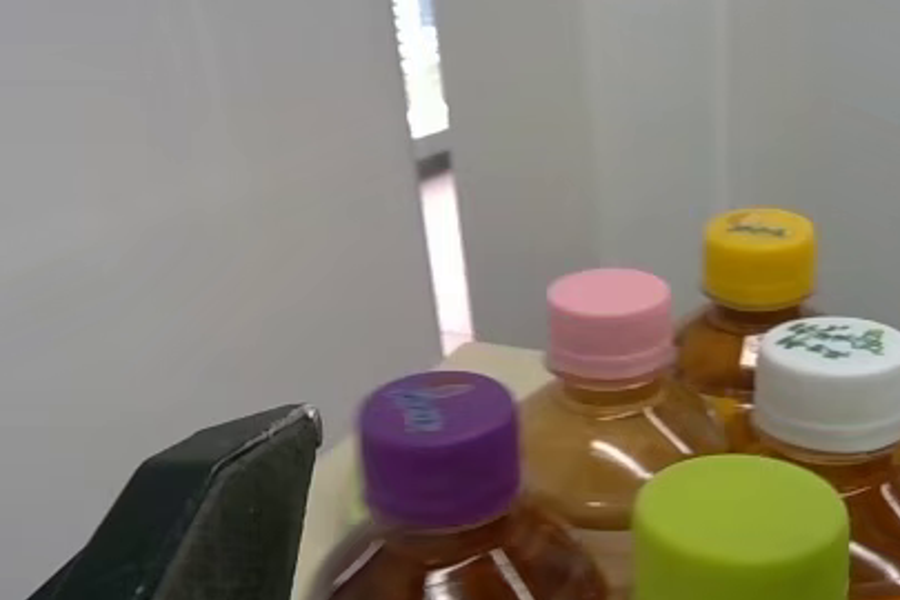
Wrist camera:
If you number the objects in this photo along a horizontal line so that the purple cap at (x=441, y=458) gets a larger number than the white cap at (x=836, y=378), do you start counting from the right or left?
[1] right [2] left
1
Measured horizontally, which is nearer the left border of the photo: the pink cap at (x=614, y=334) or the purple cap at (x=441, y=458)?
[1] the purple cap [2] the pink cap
1
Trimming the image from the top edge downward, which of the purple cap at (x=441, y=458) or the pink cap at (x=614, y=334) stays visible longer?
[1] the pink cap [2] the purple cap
2
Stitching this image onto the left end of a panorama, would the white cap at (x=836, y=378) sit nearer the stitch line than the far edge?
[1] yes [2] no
1
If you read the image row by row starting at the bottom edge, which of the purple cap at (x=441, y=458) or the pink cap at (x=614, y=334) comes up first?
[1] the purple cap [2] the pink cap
1
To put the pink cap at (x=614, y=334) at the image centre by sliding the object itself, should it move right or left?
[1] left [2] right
1
